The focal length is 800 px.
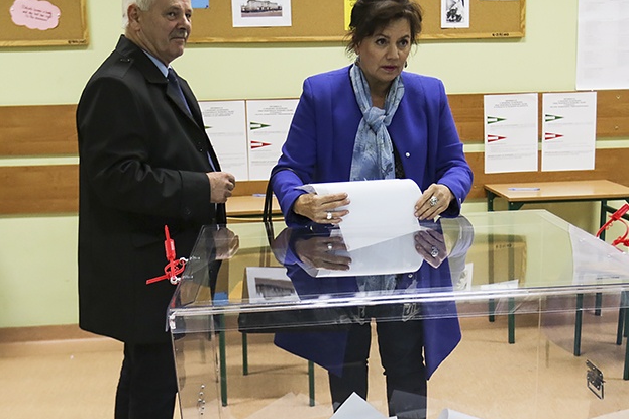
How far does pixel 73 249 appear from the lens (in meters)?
4.07

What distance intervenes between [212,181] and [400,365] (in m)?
0.93

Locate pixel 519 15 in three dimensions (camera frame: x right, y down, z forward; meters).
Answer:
(1.05, -0.99, 4.04)

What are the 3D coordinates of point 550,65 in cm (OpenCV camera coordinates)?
(123, -75, 412)

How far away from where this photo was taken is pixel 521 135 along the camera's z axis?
415 cm

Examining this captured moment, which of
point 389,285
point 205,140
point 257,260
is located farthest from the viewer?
point 205,140

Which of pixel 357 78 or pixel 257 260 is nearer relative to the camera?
pixel 257 260

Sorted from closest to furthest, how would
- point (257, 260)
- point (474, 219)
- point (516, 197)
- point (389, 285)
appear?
point (389, 285), point (257, 260), point (474, 219), point (516, 197)

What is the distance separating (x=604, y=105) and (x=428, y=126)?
242cm

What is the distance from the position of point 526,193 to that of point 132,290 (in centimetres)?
229

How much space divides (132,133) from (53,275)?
7.43 feet

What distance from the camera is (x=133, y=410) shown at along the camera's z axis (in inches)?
88.3

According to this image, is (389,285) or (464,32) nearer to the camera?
(389,285)

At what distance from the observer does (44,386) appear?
3532 mm

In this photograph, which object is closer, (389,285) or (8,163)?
(389,285)

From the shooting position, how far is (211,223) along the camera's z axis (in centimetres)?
220

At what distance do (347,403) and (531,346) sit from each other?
1.35 feet

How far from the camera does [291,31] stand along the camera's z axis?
13.0 feet

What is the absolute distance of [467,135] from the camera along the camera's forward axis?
13.5 ft

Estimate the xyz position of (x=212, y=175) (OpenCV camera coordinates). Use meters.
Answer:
(-0.27, -0.09, 2.10)

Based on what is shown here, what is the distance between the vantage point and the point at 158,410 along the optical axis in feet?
7.38

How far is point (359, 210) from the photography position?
1.65m

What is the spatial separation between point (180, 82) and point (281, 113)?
1.76 meters
